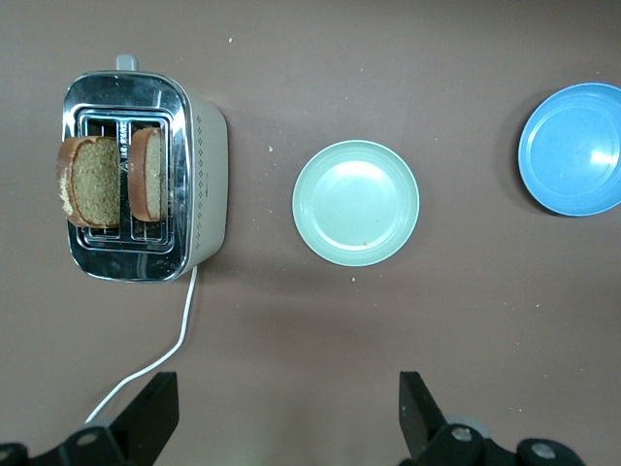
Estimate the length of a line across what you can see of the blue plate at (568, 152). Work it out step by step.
True span: about 19.4 cm
Opposite edges: (569, 87), (569, 215)
Span in pixels = 215 - 87 = 128 px
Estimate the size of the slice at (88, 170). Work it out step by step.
True span: about 10.0 cm
Opposite edges: (88, 136), (88, 226)
Span in pixels = 226 - 136 = 90 px
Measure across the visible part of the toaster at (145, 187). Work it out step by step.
True span: about 24.3 cm
Opposite edges: (145, 73), (145, 282)
Span in pixels = 282 - 73 = 209 px
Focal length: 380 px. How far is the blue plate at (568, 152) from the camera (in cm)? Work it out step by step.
Depth = focal length * true span / span in pixels = 380 * 19.4 / 128 = 57.6 cm
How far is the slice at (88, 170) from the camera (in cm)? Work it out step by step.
Depth = focal length * true span / span in pixels = 380 * 10.0 / 90 = 42.2 cm
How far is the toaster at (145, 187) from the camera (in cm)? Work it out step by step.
Depth = focal length * true span / span in pixels = 380 * 24.3 / 209 = 44.2 cm
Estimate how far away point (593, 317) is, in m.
0.63
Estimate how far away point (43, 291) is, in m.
0.66
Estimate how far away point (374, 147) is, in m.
0.58
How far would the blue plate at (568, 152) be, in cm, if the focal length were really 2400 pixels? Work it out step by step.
Depth = focal length * true span / span in pixels = 2400 * 19.4 / 128 = 363.8 cm
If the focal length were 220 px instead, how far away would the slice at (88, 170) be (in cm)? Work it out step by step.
Depth = focal length * true span / span in pixels = 220 * 10.0 / 90 = 24.4 cm
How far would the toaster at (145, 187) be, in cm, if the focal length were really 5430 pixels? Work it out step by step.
Depth = focal length * true span / span in pixels = 5430 * 24.3 / 209 = 631.3 cm
